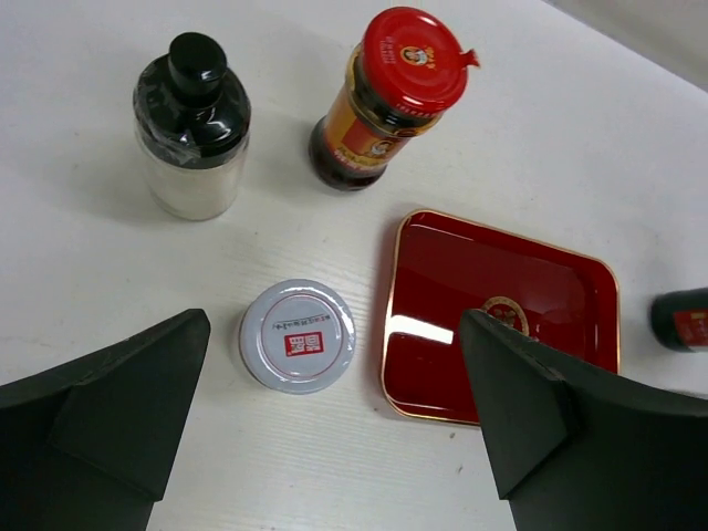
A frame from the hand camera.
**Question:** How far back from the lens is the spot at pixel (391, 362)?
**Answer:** ~34.2 cm.

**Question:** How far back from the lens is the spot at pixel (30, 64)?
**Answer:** ~29.9 cm.

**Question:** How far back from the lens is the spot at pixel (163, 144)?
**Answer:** ~21.3 cm.

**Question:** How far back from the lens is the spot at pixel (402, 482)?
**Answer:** ~32.8 cm.

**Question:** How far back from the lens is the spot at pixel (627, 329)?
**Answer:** ~43.7 cm.

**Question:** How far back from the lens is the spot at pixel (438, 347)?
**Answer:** ~35.8 cm.

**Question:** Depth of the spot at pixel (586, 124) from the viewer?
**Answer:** ~47.7 cm.

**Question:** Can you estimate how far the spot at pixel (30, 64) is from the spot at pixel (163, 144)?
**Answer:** ~17.6 cm.

